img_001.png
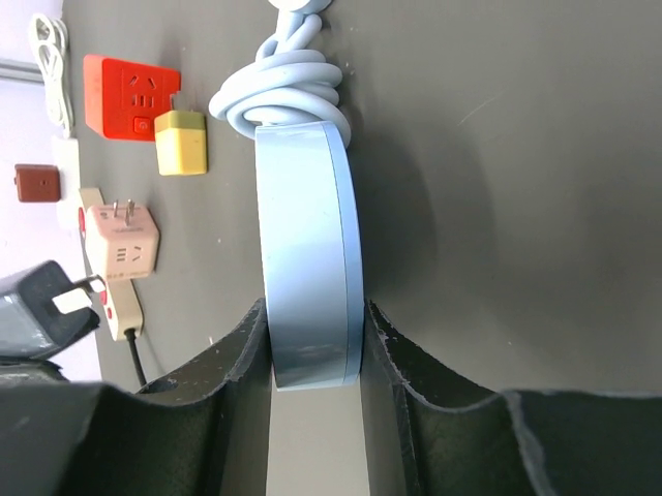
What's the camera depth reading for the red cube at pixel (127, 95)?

Approx. 0.315 meters.

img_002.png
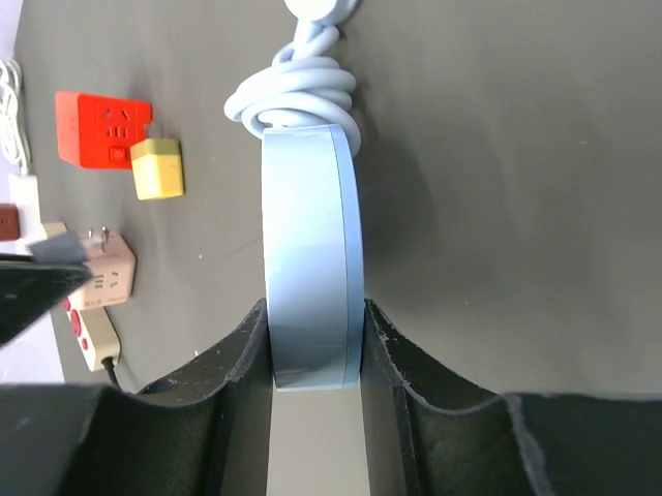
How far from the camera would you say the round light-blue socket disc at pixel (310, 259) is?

Approx. 0.110 meters.

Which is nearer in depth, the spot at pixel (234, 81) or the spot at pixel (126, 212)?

The spot at pixel (234, 81).

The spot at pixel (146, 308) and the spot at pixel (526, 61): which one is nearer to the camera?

The spot at pixel (526, 61).

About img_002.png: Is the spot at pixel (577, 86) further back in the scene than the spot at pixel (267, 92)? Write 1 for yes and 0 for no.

0

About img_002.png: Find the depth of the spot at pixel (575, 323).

Approx. 0.143 meters.

